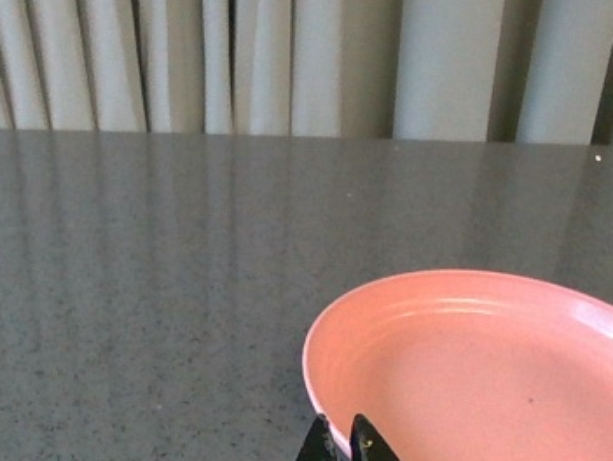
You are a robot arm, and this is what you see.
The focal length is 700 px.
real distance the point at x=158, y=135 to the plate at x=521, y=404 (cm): 49.7
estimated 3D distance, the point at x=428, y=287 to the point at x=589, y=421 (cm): 11.6
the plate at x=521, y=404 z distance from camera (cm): 34.8
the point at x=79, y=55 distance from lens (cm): 69.3
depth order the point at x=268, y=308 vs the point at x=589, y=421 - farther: point at x=268, y=308
